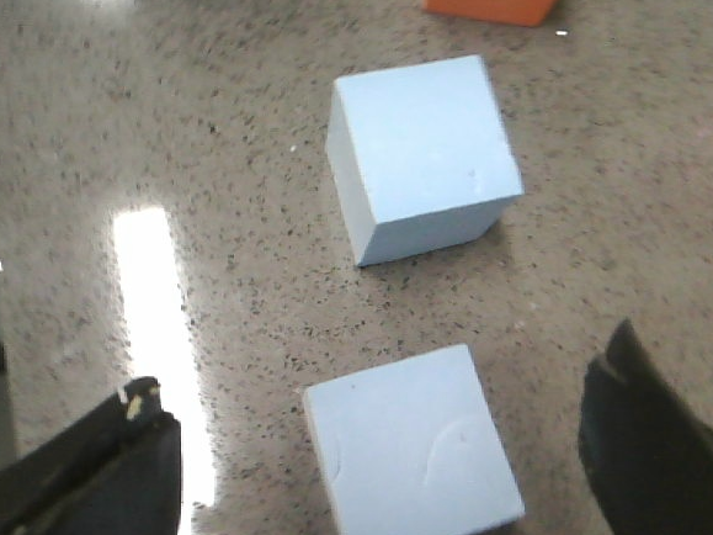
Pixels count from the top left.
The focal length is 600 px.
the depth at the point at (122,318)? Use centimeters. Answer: Estimated at 25.6 cm.
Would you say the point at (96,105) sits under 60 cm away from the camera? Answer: yes
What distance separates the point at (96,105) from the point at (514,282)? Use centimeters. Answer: approx 20.8 cm
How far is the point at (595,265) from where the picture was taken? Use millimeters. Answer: It's 288 mm away.
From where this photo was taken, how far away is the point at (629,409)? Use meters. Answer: Somewhere near 0.096 m.
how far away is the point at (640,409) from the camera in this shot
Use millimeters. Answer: The depth is 95 mm.
